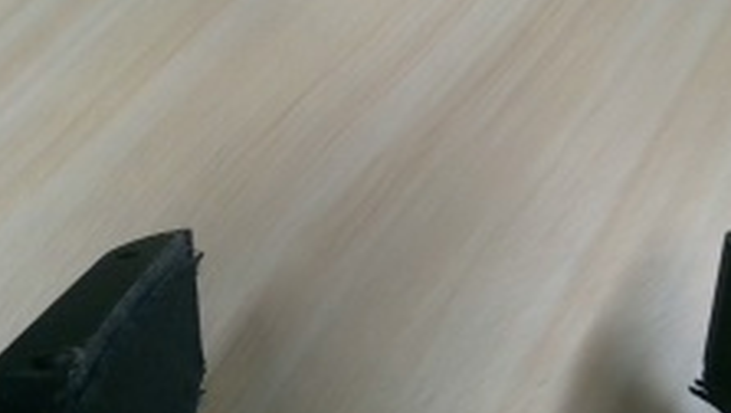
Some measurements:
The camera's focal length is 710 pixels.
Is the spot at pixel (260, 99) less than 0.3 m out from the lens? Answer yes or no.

Yes.

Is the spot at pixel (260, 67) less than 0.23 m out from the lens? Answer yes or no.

Yes.

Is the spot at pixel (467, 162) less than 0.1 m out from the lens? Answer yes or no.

No.

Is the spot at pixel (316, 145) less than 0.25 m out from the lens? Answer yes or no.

Yes.

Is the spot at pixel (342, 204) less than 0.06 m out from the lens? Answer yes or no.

No.

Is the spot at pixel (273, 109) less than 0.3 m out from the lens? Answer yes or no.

Yes.

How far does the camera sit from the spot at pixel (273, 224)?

Maybe 0.124 m.

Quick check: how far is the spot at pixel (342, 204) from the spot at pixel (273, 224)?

I'd say 0.013 m.

